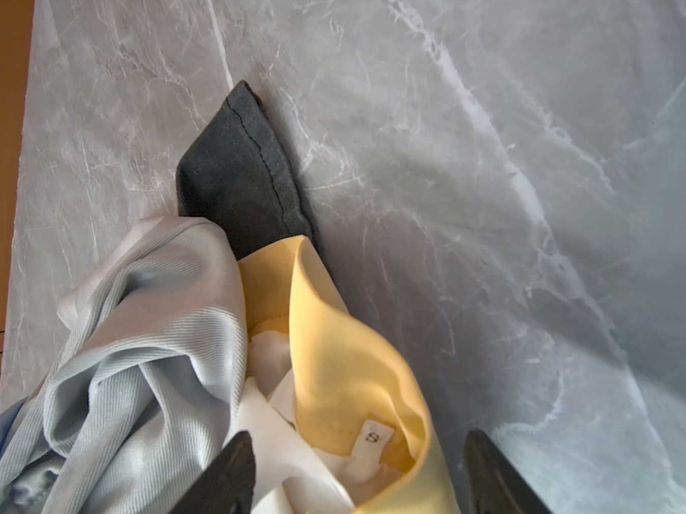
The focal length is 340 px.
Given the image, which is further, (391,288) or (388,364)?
(391,288)

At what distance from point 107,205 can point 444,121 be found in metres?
0.295

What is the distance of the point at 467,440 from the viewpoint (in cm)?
9.4

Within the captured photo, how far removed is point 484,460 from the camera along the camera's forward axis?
0.079 meters

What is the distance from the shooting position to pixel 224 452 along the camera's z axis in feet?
0.281

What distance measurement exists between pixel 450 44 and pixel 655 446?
149mm

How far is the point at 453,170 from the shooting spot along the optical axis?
0.445 feet

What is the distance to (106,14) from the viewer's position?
11.58 inches

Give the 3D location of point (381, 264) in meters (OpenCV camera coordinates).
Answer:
(0.018, 0.003, 0.156)

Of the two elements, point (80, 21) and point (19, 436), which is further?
point (80, 21)

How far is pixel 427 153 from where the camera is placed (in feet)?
0.464

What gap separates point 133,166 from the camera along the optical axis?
0.277 metres

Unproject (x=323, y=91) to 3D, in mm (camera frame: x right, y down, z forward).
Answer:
(-10, -78, 171)

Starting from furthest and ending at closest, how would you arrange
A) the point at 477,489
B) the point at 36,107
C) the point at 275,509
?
the point at 36,107 > the point at 275,509 > the point at 477,489

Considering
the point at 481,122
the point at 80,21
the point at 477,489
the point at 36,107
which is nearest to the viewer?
the point at 477,489

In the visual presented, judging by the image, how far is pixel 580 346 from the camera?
113 mm

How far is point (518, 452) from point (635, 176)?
99 millimetres

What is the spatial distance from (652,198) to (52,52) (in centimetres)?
50.6

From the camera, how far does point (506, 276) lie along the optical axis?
126 millimetres

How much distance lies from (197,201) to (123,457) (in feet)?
0.429

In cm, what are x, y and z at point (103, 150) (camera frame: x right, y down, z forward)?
(-20.6, -8.6, 30.5)

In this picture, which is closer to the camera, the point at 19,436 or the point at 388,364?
the point at 388,364

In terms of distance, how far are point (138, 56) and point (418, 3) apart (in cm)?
23.0
